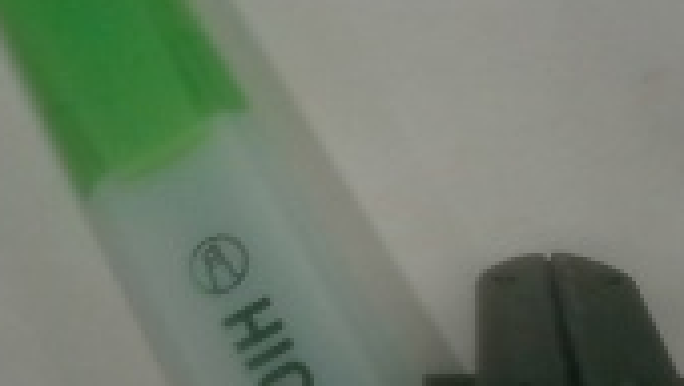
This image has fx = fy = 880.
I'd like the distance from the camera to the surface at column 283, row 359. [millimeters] 109mm
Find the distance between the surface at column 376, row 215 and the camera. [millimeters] 121mm
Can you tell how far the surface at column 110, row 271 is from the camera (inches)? 4.9in
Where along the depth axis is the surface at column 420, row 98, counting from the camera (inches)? 5.0in
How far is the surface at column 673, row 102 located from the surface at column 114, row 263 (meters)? 0.080m
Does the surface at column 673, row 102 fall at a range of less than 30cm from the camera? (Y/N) Y
